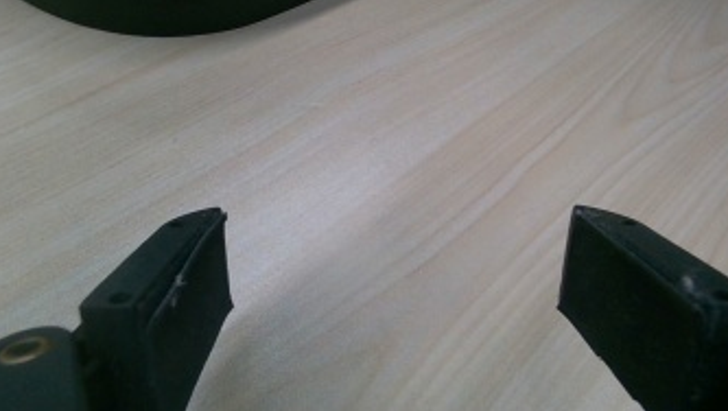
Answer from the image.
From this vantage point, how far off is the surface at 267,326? about 12.9 cm
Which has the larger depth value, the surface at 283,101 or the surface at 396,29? the surface at 396,29
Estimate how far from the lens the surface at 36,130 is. about 14.0 cm
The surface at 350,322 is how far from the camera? about 13.4 cm
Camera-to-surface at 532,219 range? about 16.3 cm
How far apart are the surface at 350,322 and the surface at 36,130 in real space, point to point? about 11.2 cm
